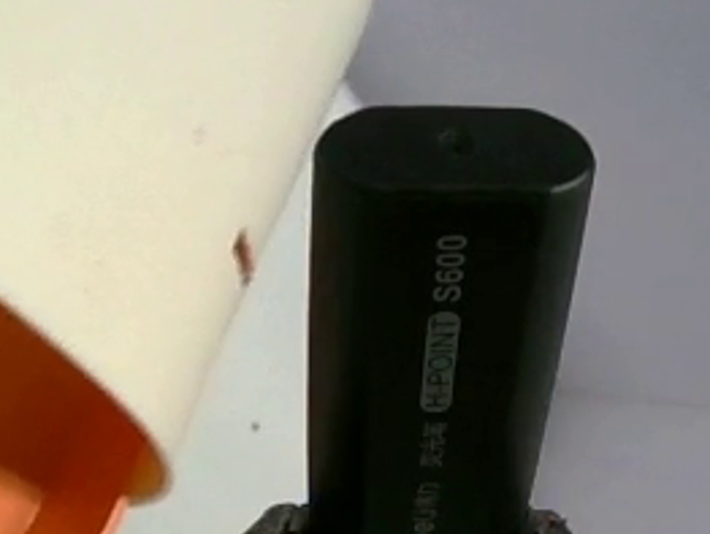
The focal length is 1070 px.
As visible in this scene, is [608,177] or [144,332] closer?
[144,332]

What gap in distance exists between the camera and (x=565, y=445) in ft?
3.49

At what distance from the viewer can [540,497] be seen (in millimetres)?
1042

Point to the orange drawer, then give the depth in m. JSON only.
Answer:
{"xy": [14, 443], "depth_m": 0.287}

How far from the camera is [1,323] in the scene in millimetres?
246

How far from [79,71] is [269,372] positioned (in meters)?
0.47

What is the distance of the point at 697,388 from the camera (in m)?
0.99

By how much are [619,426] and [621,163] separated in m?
0.39

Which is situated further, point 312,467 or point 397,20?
point 397,20

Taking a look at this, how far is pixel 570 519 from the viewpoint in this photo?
1.01 metres

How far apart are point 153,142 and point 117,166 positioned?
0.040 ft

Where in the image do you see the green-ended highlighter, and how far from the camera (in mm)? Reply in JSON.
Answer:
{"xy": [434, 361], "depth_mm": 111}

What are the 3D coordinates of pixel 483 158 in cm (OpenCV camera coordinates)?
(1.2, -1.0, 10.3)

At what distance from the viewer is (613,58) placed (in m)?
0.66

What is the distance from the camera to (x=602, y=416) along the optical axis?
106.3 cm

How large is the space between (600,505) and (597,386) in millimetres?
124

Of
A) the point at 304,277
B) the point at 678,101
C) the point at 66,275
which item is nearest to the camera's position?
the point at 66,275

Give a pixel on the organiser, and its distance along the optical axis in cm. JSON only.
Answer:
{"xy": [14, 50], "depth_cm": 21.1}

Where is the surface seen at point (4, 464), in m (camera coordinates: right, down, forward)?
(-0.095, 0.054, 0.293)

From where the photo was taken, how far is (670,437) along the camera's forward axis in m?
1.01
